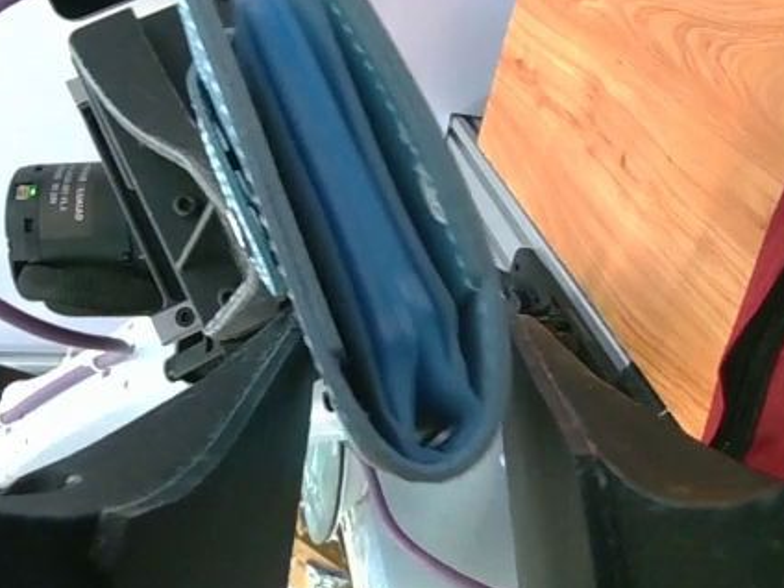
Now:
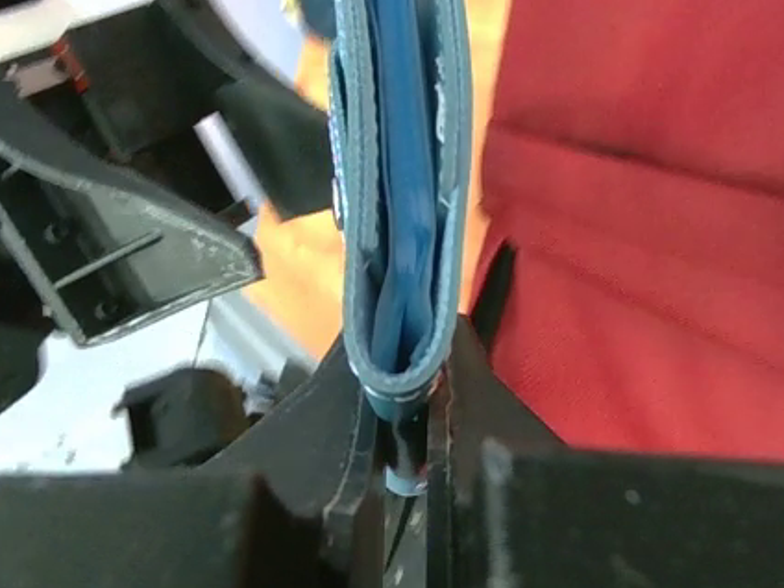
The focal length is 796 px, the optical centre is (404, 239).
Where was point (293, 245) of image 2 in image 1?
[532, 105]
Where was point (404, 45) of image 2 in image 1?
moved
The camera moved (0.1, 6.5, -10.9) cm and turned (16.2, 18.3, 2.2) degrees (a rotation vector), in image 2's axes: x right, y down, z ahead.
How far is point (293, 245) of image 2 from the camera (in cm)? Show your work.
Match in image 1: (532, 105)
Lens distortion: small
Without the rotation = (532, 105) rotated by (-16.2, -18.3, -2.2) degrees = (273, 334)
Parallax in y = 334 - 245 = 89 px
Pixels from centre = 334 - 239 = 95 px
Depth = (focal length * move down - pixels from centre * move ahead) / parallax = (796 * 6.5 - 95 * (-10.9)) / 89 = (5174 - (-1035.5)) / 89 = 6209.5 / 89 = 69.8 cm
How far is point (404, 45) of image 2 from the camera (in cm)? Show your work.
Match in image 1: it moved, so can't triangulate
Estimated depth ~ 9.9 cm
